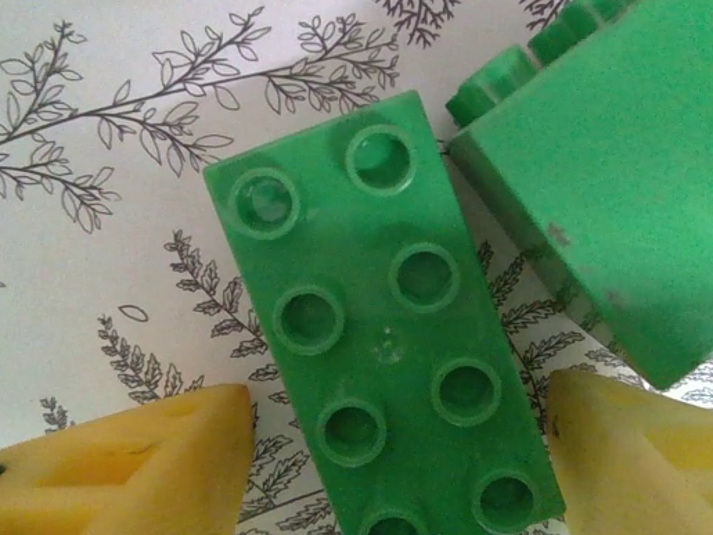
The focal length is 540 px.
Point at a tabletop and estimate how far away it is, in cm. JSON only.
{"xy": [108, 79], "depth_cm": 9.1}
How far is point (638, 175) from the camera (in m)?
0.06
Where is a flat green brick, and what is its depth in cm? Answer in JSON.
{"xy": [385, 327], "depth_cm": 7.2}
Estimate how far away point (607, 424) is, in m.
0.07
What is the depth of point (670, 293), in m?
0.06
